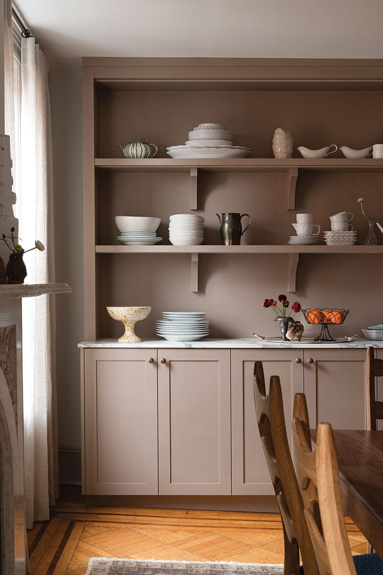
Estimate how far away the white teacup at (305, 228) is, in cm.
331.6
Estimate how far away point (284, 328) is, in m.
3.279
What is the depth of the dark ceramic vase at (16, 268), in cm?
200.4
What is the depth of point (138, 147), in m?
3.328
